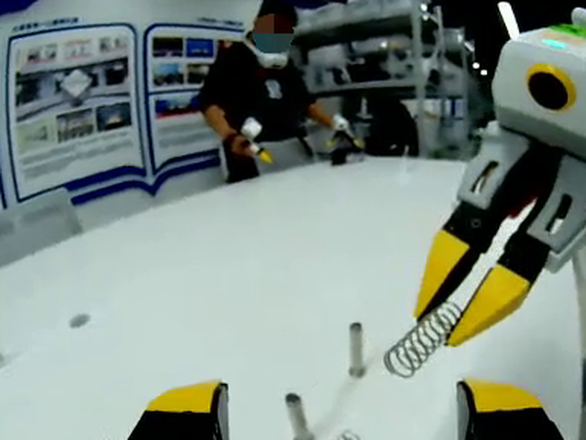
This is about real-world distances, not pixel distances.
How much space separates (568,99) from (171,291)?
1.726 ft

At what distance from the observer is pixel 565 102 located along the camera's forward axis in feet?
0.347

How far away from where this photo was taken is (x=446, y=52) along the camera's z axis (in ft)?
8.785

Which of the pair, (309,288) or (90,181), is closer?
(309,288)

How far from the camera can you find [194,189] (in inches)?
97.14

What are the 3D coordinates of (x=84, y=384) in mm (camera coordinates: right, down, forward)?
(-249, 181, 279)

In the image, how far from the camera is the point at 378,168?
4.498ft

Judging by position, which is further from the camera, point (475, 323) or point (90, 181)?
point (90, 181)

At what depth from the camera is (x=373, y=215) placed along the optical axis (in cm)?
74.5

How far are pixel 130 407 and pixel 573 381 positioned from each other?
1.438 ft

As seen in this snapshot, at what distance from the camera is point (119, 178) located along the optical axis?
198.8 cm

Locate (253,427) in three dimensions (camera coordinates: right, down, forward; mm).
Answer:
(-40, 174, 233)

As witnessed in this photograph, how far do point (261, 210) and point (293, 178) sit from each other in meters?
0.448

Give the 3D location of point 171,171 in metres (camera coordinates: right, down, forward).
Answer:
(-0.919, -0.365, 2.284)

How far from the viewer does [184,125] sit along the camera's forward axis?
90.44 inches

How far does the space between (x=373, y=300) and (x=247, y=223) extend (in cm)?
44.4

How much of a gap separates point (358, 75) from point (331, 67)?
0.236 metres

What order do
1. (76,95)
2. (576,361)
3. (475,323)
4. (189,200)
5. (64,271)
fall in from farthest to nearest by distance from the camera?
(76,95) → (189,200) → (64,271) → (576,361) → (475,323)

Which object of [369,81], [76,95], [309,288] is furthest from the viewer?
[369,81]

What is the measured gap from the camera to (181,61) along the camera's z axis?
84.75 inches

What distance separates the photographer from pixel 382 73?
87.28 inches

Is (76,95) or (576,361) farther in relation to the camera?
(76,95)

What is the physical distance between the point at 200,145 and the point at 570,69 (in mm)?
2544
